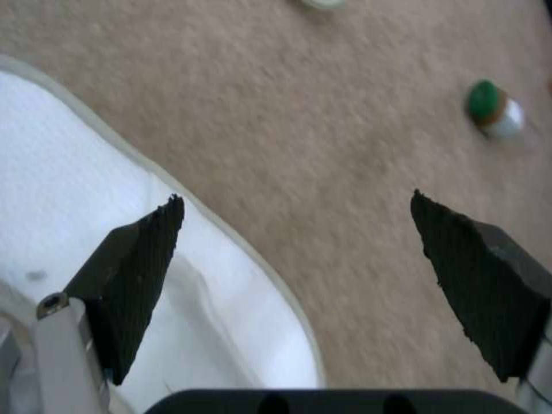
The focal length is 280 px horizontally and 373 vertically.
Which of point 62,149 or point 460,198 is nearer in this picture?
point 62,149

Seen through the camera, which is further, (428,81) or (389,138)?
(428,81)

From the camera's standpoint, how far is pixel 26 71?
0.508 feet

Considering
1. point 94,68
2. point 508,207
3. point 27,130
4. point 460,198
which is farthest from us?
point 508,207

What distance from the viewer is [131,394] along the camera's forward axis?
0.478 ft

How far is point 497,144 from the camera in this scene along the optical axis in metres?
0.506

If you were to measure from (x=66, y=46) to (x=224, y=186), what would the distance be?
11.9cm

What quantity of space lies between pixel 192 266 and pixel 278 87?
0.154 meters

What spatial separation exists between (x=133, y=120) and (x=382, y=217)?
9.79 inches

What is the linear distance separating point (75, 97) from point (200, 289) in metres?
0.118

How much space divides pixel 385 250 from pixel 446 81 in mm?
278

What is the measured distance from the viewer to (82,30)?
180 millimetres

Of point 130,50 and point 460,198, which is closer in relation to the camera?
point 130,50

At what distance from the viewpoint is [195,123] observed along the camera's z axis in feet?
0.690

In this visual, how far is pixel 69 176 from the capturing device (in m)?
0.146

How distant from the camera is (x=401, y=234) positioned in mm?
316

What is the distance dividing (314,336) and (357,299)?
5.7cm

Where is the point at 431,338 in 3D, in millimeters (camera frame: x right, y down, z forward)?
(175, 112, 314)

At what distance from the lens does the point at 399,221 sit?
319 mm

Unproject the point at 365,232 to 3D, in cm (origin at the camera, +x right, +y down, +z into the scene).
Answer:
(9.2, 1.9, 28.7)

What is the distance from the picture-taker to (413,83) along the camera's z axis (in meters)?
0.388

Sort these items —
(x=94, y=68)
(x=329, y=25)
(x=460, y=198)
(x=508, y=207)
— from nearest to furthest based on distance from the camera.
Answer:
(x=94, y=68) → (x=329, y=25) → (x=460, y=198) → (x=508, y=207)

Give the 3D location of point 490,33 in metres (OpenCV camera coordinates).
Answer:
(0.449, -0.273, 0.583)
